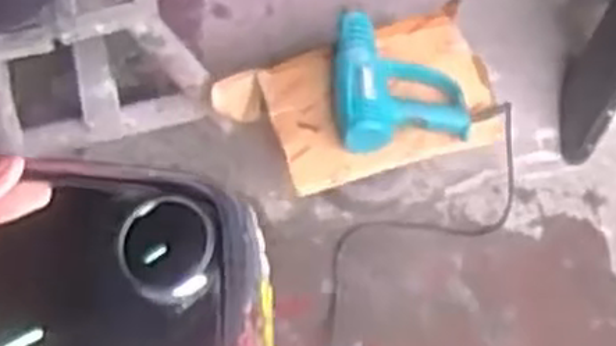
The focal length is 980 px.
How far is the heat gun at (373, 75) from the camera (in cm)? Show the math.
Endpoints: (363, 10), (363, 152)
True size ≈ 21.0 cm
Size in the image = 152 - 10 = 142 px
Depth = focal length × true size / size in the image = 980 × 21.0 / 142 = 144.9 cm
